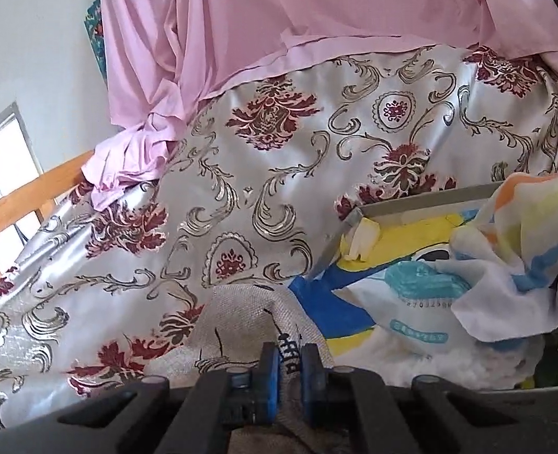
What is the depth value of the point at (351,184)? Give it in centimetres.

43.7 centimetres

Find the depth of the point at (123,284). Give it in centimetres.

42.2 centimetres

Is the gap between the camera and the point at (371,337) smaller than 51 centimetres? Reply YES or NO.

YES

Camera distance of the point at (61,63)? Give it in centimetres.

115.6 centimetres

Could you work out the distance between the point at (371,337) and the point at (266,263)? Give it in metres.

0.197 metres

